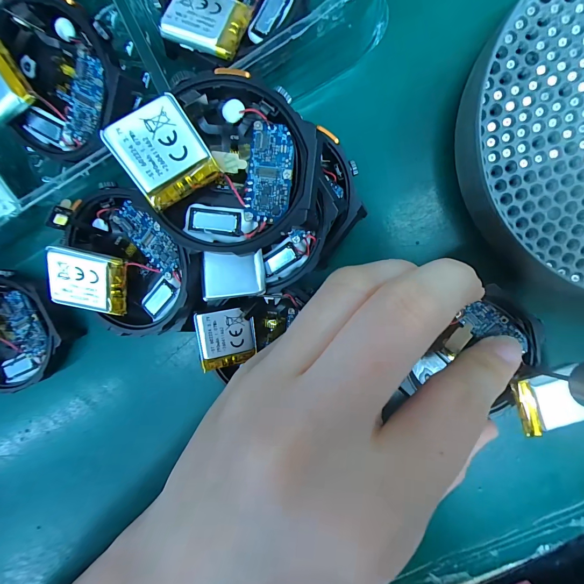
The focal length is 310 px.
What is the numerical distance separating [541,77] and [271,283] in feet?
0.366

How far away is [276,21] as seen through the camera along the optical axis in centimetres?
10.2

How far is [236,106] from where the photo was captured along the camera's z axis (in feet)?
0.288

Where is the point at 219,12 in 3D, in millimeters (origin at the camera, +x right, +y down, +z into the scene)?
(-23, -88, 98)

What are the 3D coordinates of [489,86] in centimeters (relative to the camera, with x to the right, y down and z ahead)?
(6.6, -6.8, 10.3)

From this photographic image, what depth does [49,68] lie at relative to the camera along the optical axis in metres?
0.111

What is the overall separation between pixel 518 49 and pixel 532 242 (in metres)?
0.063

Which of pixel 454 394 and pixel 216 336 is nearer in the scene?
pixel 454 394

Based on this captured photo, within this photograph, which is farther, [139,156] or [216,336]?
[216,336]

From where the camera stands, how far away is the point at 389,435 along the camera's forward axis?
0.073 metres

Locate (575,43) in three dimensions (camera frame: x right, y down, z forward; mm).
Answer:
(91, -80, 100)

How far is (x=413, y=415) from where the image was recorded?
3.06 inches

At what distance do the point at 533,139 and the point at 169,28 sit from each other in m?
0.122

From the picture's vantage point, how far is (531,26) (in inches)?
3.96

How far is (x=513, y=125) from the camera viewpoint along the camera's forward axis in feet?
0.343

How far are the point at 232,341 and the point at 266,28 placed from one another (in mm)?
107

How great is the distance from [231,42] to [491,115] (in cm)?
8.8

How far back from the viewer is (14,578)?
17.5cm

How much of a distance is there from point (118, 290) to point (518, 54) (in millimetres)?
153

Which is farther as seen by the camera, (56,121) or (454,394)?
(56,121)

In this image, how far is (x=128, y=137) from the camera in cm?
7.8
